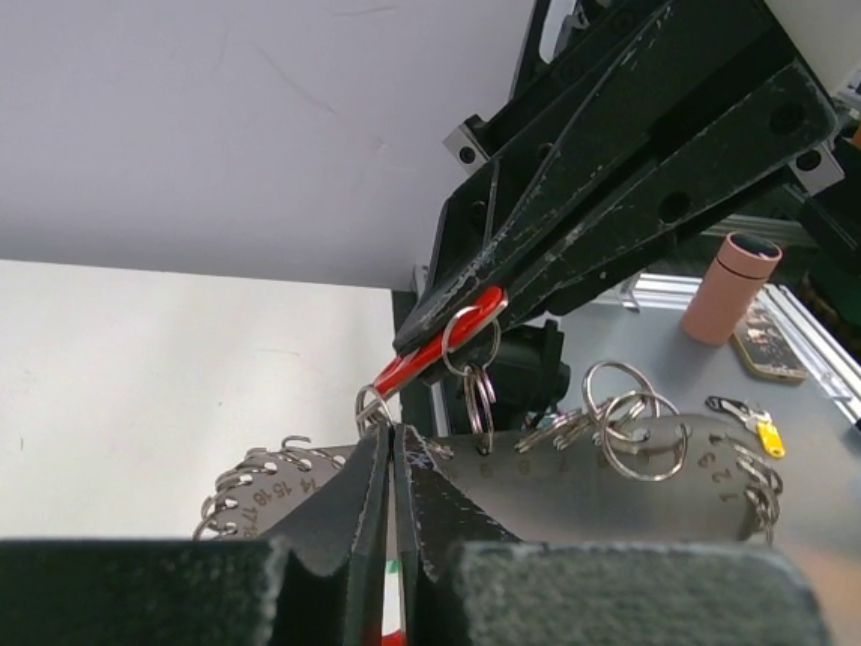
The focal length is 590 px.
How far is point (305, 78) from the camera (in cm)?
64.7
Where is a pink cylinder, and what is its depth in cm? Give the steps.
Position in the image: (746, 259)
Opposite edges: (694, 338), (759, 239)
Size in the image = √((759 - 694)² + (338 - 239)²) = 118 px
Actual size ≈ 14.1 cm
Depth = focal length · actual size / size in the image = 590 · 14.1 / 118 = 70.5 cm
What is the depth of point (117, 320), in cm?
65.1
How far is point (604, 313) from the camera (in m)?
0.791
